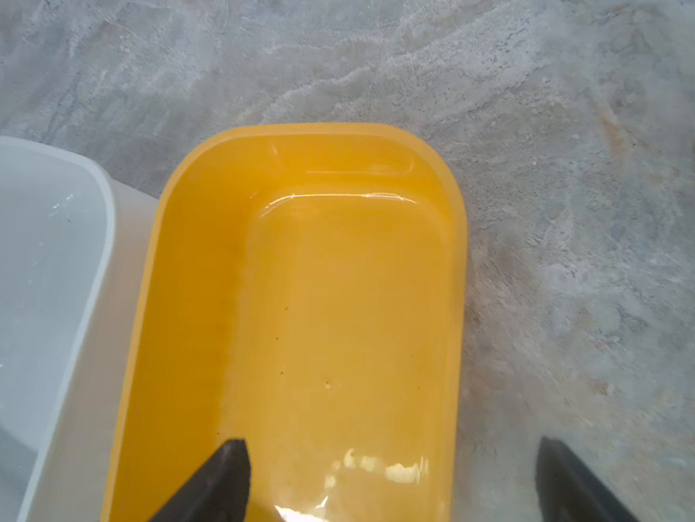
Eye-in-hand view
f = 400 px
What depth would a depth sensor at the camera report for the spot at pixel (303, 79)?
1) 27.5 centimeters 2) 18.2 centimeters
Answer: 1
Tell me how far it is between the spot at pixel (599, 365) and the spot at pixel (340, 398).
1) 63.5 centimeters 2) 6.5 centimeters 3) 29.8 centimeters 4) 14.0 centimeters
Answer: 4
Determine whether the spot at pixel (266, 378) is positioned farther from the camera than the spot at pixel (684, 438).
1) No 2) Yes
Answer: 2
